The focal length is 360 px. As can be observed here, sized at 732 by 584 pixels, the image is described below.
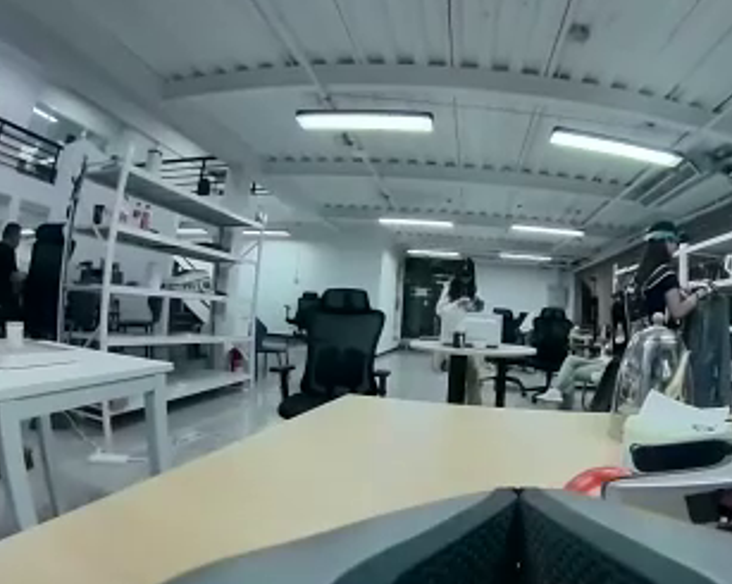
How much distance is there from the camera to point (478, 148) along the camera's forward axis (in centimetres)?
371.3

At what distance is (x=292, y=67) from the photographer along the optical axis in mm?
2843

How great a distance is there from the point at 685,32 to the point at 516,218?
3.201 meters

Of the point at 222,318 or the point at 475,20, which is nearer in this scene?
the point at 475,20

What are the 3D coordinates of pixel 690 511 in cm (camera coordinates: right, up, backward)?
(17.8, -13.3, -12.8)

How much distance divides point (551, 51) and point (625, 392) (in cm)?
252.9

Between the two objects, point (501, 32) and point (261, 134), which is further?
point (261, 134)

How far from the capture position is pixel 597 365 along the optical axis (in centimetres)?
272.4

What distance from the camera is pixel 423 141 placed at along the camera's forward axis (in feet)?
12.526

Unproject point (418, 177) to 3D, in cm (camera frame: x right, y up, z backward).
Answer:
(58.6, 141.4, -438.2)

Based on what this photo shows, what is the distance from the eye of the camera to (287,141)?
14.067 ft

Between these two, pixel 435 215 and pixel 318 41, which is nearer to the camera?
pixel 318 41

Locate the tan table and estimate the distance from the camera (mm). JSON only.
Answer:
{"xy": [222, 508], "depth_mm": 346}

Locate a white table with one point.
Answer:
(41, 370)

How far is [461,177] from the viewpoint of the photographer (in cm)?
421.5

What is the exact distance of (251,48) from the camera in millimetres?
2687

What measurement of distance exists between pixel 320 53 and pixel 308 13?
42.2 centimetres

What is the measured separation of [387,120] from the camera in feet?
9.295

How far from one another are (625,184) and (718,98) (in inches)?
76.02
